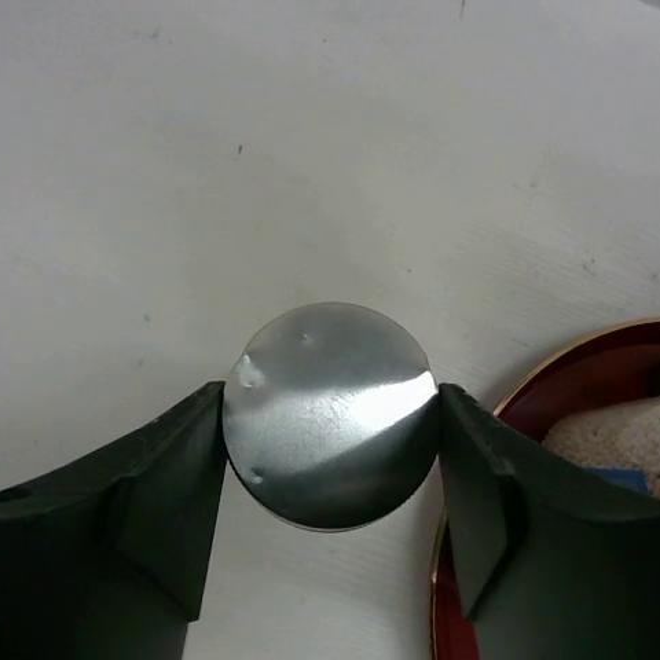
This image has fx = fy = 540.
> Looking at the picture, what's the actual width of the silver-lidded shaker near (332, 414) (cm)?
5.4cm.
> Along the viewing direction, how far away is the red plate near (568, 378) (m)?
0.298m.
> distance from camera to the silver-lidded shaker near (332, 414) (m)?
0.133m.
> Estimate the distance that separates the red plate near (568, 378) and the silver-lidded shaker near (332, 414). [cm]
20.8cm.
